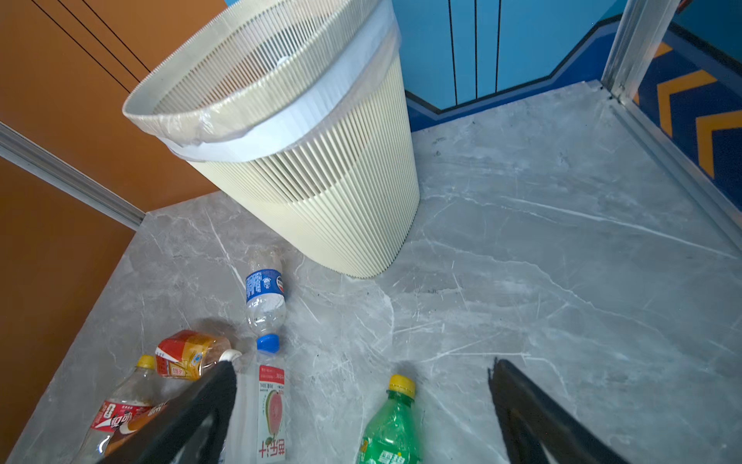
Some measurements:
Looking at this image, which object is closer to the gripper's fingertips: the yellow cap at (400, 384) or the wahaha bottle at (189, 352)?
the yellow cap
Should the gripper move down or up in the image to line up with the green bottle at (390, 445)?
down
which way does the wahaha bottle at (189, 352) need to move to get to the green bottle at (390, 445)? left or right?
right
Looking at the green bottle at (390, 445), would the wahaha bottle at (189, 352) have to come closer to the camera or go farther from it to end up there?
closer
